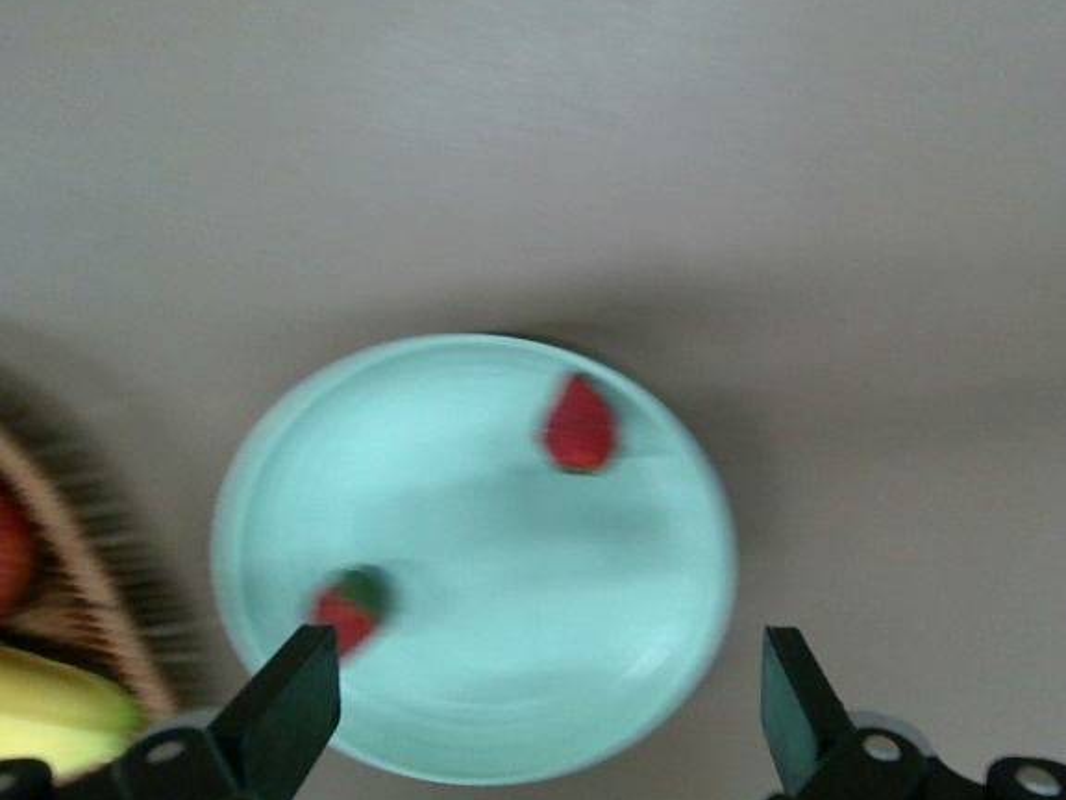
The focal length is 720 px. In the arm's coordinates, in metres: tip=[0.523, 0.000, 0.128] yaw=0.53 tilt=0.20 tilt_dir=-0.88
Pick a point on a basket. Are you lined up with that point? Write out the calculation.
Basket: pixel (74, 604)
Where the gripper would land: (560, 455)
Offset right in the picture ≈ -0.201 m
Offset up in the picture ≈ -0.063 m
Picture right, in the arm's axes = (cos(yaw), sin(yaw)) = (cos(0.53), sin(0.53)) = (0.863, 0.506)
Picture up, in the arm's axes = (-sin(yaw), cos(yaw)) = (-0.506, 0.863)
Move = offset right × picture right + offset up × picture up = -0.201 × (0.863, 0.506) + (-0.063) × (-0.506, 0.863) = (-0.142, -0.156) m
New position = tip + move = (0.523, 0.000) + (-0.142, -0.156) = (0.381, -0.156) m
Length of the move = √((-0.142)² + (-0.156)²) = 0.211 m
Lined up (within 0.02 m)? 0.211 ≥ 0.02, so no
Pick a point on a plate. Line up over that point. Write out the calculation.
Plate: pixel (463, 695)
Where the gripper would land: (560, 455)
Offset right in the picture ≈ -0.047 m
Offset up in the picture ≈ -0.118 m
Picture right, in the arm's axes = (cos(yaw), sin(yaw)) = (cos(0.53), sin(0.53)) = (0.863, 0.506)
Picture up, in the arm's axes = (-sin(yaw), cos(yaw)) = (-0.506, 0.863)
Move = offset right × picture right + offset up × picture up = -0.047 × (0.863, 0.506) + (-0.118) × (-0.506, 0.863) = (0.019, -0.126) m
New position = tip + move = (0.523, 0.000) + (0.019, -0.126) = (0.542, -0.126) m
Length of the move = √(0.019² + (-0.126)²) = 0.127 m
Already lined up (within 0.02 m)? 0.127 ≥ 0.02, so no
